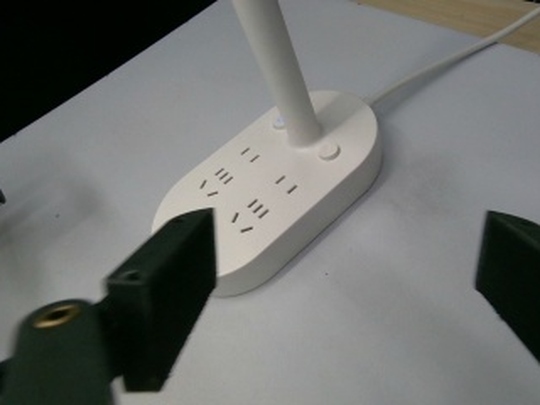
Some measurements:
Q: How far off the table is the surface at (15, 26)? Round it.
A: 3 in
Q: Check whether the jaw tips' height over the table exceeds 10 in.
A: no
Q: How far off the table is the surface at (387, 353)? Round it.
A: 0 in
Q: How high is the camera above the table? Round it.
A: 8 in
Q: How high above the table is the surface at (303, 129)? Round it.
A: 2 in
